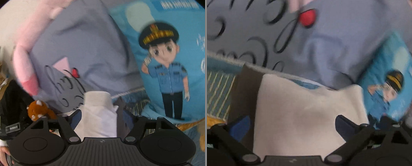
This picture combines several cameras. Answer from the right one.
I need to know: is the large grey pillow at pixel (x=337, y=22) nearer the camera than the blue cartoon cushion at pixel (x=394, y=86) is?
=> yes
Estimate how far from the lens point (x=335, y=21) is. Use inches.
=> about 12.7 inches
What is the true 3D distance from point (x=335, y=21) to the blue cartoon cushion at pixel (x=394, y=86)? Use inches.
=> about 10.6 inches
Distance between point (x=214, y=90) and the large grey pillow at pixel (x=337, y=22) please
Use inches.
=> about 13.3 inches
